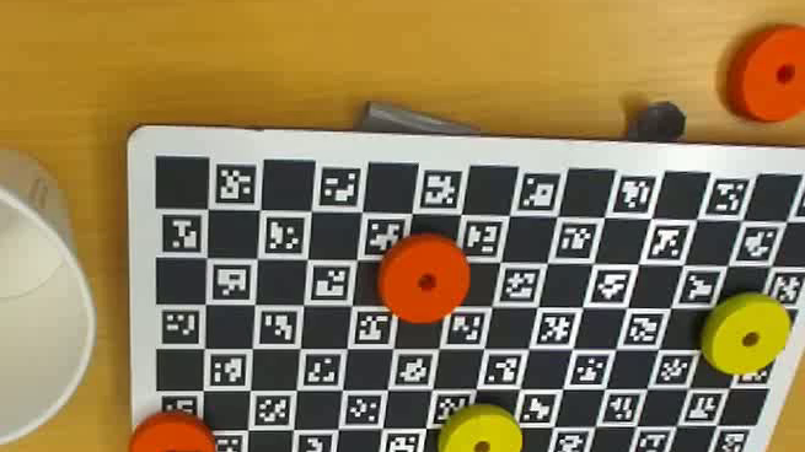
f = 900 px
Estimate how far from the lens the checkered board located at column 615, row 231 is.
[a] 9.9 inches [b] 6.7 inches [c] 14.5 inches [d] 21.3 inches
[c]
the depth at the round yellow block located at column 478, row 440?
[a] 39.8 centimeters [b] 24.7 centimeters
[a]
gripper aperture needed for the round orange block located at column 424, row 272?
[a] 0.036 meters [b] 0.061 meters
[a]
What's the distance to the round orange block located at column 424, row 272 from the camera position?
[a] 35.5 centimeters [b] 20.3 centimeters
[a]
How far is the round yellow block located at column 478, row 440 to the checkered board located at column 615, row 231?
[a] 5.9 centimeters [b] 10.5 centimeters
[b]
